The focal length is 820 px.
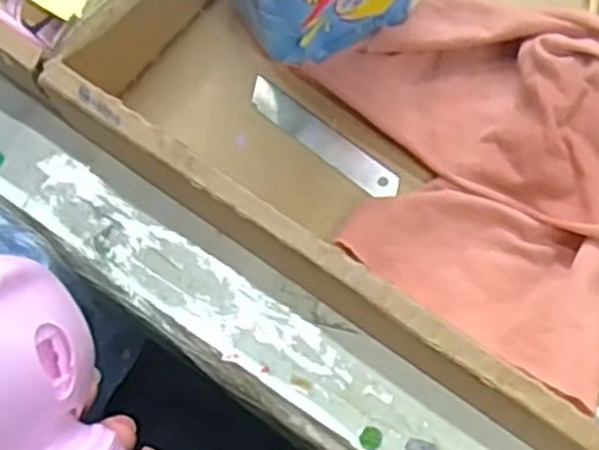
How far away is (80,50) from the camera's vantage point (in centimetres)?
40.6

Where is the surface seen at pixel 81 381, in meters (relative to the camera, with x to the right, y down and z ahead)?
(-0.081, 0.059, 0.318)

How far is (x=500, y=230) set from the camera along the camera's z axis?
393mm

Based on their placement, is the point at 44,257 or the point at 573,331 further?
the point at 44,257

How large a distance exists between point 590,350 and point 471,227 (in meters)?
0.09

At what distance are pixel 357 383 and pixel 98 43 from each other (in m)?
0.20

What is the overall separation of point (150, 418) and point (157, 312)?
150 mm

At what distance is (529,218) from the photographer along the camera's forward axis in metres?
0.39

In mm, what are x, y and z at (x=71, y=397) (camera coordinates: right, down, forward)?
(-82, 63, 308)

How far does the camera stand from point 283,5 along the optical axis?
0.40m

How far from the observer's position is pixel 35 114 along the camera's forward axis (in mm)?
454

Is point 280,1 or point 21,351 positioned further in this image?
point 280,1

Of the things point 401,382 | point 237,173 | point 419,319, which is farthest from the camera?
point 237,173

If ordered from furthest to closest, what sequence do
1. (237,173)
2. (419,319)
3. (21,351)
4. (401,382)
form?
(237,173) > (401,382) > (419,319) > (21,351)

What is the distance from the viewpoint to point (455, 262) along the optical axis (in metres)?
0.39

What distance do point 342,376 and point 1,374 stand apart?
158 millimetres

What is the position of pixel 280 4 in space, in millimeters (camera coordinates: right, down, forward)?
(-8, -103, 395)

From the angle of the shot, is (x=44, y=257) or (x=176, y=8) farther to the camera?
(x=176, y=8)

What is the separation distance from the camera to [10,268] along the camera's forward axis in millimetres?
290

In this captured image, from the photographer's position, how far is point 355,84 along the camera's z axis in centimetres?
43.4

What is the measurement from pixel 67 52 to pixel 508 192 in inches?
8.63

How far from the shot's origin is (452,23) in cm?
43.1

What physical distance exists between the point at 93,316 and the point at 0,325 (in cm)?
17.8
